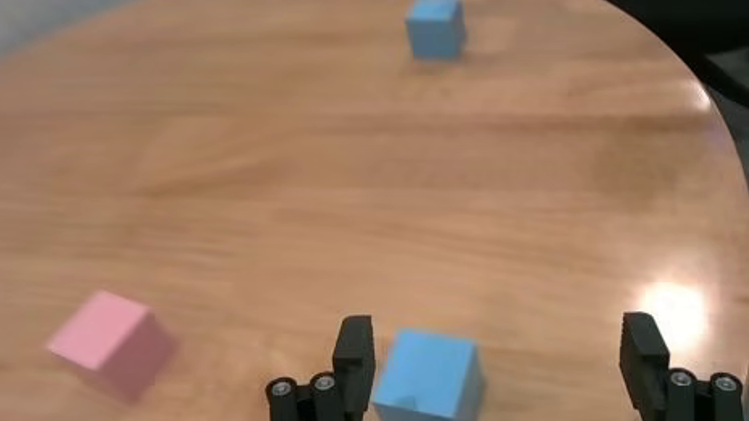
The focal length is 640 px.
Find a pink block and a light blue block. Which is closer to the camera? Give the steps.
Pink block: at (115, 342), depth ~ 24.8 cm
Light blue block: at (426, 399), depth ~ 21.1 cm
Comparison: 21.1 < 24.8
Closer: light blue block
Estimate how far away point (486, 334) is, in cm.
26.3
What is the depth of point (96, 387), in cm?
26.6
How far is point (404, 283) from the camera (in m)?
0.29
